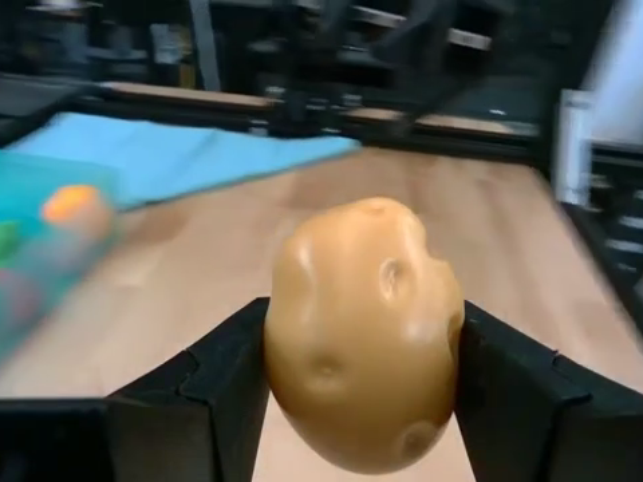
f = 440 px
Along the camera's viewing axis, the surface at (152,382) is 6.5 cm out.
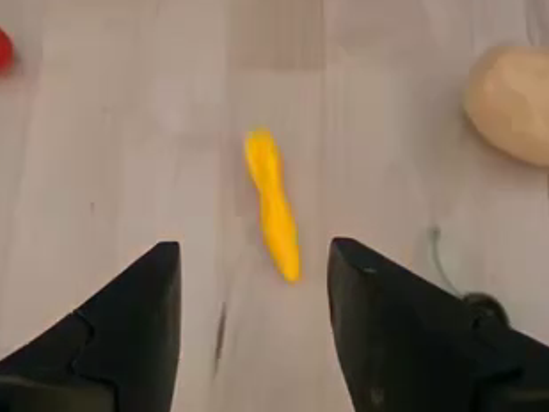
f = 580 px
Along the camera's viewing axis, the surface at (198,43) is 27.6 cm out.
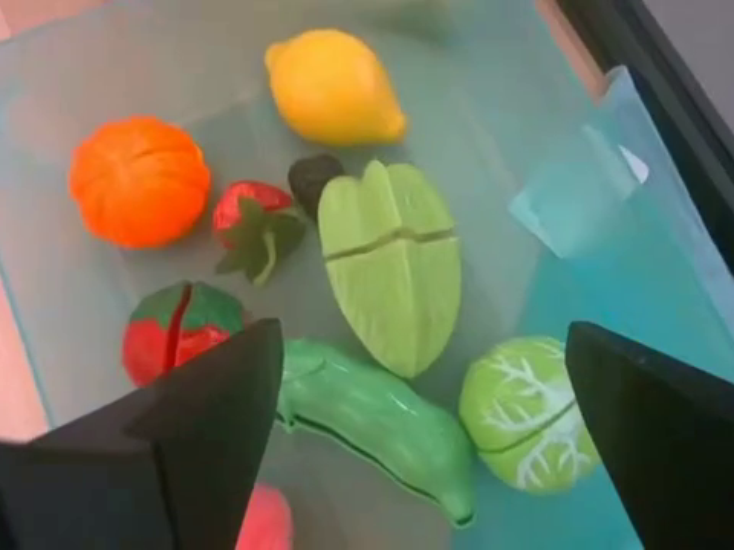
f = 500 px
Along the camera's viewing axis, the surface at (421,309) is 17.8 cm out.
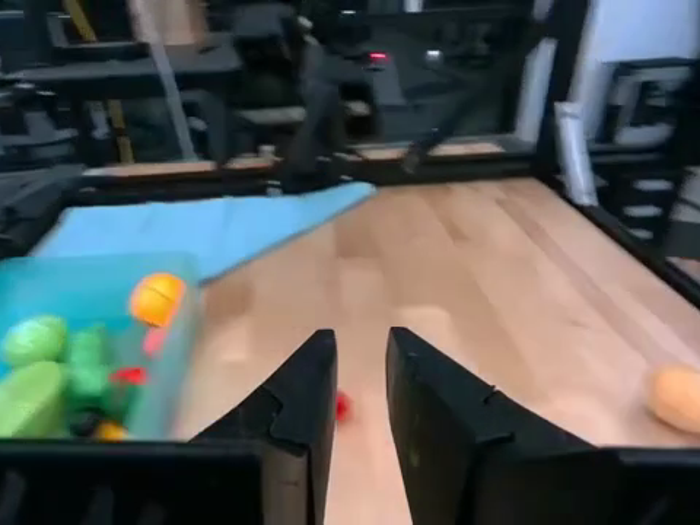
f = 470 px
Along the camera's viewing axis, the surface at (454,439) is 6.5 cm out.
